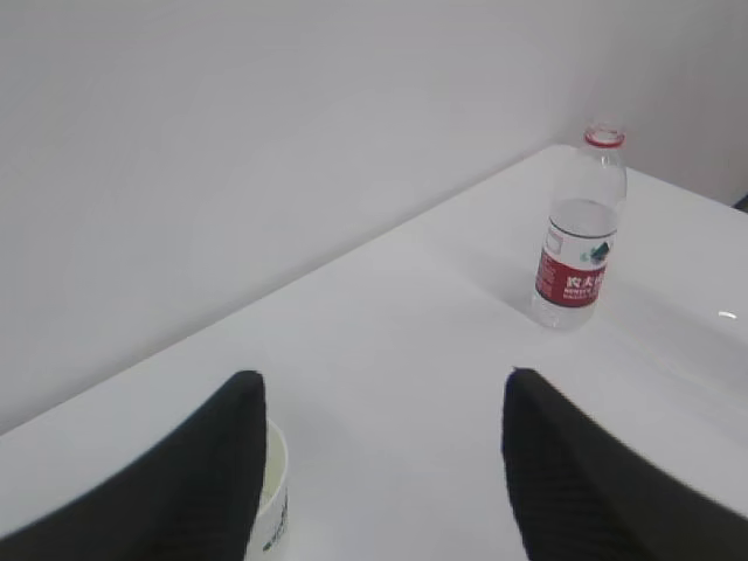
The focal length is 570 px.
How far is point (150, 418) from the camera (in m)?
0.538
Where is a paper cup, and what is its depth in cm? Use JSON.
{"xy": [265, 534], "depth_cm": 37.8}
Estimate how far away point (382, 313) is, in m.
0.637
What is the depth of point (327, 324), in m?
0.627
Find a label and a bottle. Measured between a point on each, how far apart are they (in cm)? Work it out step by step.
Label: at (573, 260), depth ≈ 55.7 cm
Bottle: at (590, 187), depth ≈ 52.5 cm
Gap in the image plane ≈ 6.6 cm
Depth gap = 55.7 - 52.5 = 3.2 cm
Total distance = sqrt(gap in the image plane^2 + depth gap^2) = sqrt(6.6^2 + 3.2^2) = 7.3 cm
